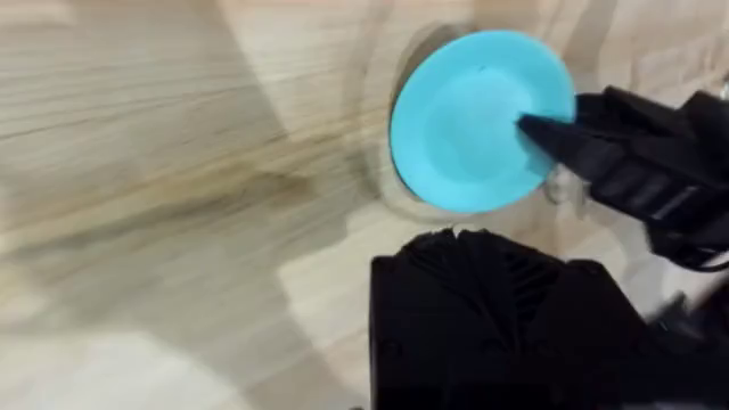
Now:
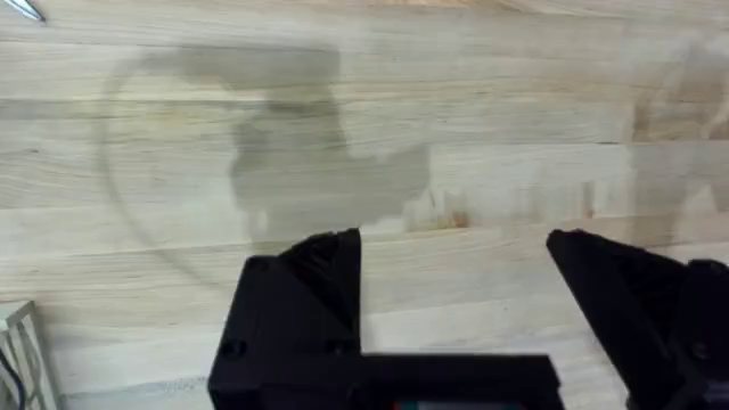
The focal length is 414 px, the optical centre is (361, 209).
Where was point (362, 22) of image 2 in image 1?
[302, 17]
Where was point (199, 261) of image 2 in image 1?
out of view
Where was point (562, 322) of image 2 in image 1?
hidden
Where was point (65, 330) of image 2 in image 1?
out of view
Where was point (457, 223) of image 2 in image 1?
hidden
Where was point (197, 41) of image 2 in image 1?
out of view
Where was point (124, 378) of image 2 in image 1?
out of view
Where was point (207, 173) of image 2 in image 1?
[73, 368]
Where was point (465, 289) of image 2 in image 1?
hidden
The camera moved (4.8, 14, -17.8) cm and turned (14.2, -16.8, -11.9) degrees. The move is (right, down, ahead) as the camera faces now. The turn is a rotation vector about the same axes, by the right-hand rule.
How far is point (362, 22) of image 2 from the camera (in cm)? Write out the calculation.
In image 1: (302, 17)
Lens distortion: small
Without the rotation = (302, 17) rotated by (-14.2, 16.8, 11.9) degrees = (452, 134)
Shift in y = 134 − 22 = 112 px
Pixels from centre = 134 − 209 = -75 px
Depth = (focal length × move down − pixels from centre × move ahead) ÷ shift = (414 × 14 − (-75) × (-17.8)) ÷ 112 = (5796 − 1335) ÷ 112 = 4461 ÷ 112 = 39.8 cm
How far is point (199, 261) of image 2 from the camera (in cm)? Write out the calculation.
In image 1: out of view, so can't triangulate
Depth ≈ 41.1 cm
